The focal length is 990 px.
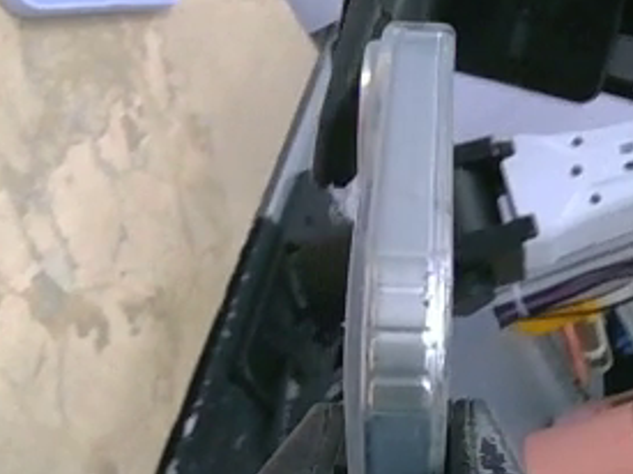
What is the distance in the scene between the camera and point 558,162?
20.60 inches

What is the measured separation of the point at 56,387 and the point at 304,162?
0.313m

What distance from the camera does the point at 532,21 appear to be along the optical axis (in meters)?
0.215

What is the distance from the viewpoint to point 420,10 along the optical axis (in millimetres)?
189

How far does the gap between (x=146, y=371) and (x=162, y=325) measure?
2.9 centimetres

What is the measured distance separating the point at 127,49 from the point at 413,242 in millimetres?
474

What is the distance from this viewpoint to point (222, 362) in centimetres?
52.0

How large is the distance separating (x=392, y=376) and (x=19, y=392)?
328 millimetres

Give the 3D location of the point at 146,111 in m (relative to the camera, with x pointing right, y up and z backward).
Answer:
(-0.089, 0.067, -0.551)

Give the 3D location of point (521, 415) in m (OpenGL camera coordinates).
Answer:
(0.191, -0.165, -0.896)

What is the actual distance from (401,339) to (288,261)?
0.495 m

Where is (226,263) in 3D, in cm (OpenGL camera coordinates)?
(-4.7, -1.5, -56.4)

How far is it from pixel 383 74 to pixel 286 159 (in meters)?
0.549

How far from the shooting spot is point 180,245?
21.06 inches

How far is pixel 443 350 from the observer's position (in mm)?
101

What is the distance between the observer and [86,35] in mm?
528

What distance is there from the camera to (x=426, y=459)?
10.3cm

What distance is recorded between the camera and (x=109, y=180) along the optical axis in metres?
0.499
